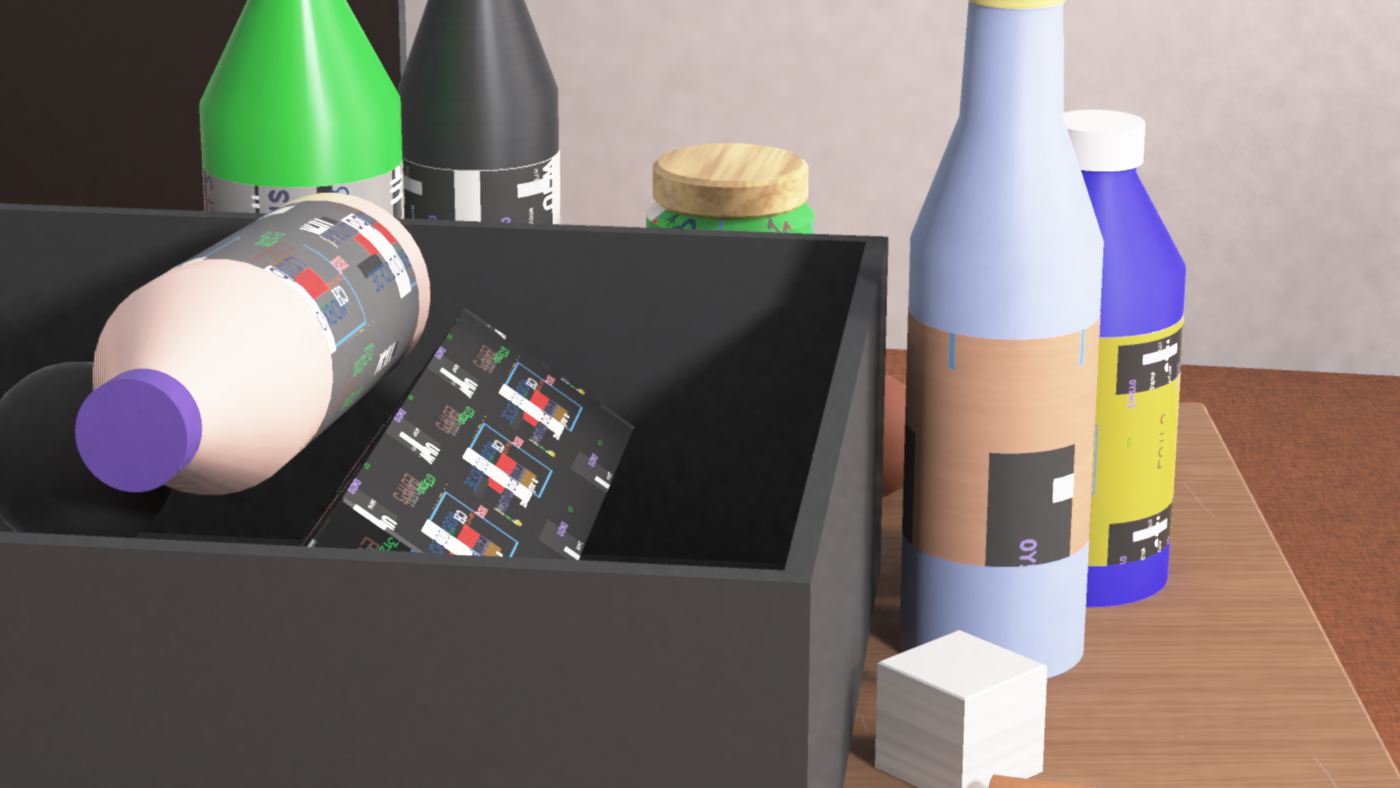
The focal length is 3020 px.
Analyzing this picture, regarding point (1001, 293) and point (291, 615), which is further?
point (1001, 293)

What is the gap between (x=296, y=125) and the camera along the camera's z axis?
1023 mm

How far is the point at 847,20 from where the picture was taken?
3921 mm

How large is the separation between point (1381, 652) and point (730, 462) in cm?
221.5

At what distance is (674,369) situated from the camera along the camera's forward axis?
1.026 meters

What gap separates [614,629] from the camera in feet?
2.422

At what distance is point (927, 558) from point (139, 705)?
0.291 m

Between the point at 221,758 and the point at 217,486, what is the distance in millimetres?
99

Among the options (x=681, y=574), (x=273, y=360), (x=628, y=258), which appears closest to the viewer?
(x=681, y=574)

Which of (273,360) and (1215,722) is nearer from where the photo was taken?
(273,360)

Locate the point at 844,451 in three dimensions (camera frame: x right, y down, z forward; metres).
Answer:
(0.040, 0.016, 0.831)

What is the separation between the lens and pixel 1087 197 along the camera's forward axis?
36.67 inches

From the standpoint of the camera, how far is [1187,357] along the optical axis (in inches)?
157.32

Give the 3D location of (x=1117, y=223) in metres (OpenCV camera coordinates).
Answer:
(0.136, -0.056, 0.985)

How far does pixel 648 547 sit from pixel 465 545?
0.232m

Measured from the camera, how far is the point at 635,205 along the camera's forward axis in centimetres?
405.0

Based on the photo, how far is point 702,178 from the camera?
3.623 ft
